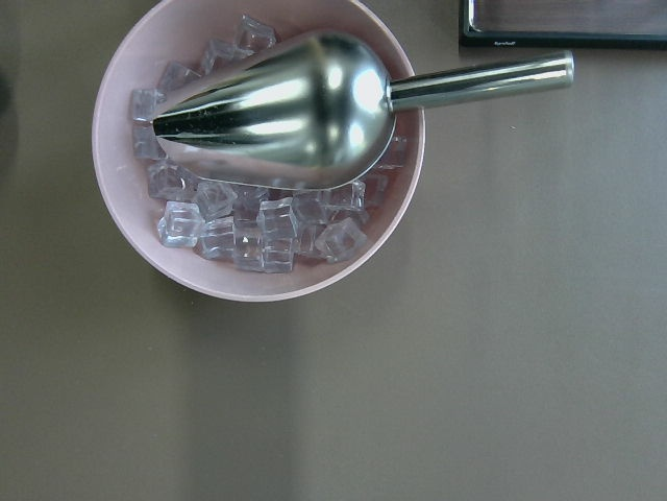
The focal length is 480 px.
Looking at the surface at <107, 150> and the surface at <578, 193>, the camera sits closer to the surface at <107, 150>.
The surface at <497, 26> sits 0.377 meters from the camera.
Given the surface at <81, 306> and the surface at <273, 40>, the farther one from the lens is the surface at <81, 306>.
In camera coordinates, the surface at <582, 467> has a depth of 0.371 meters.
In this image, the depth of the surface at <415, 56> is roughly 0.385 meters.
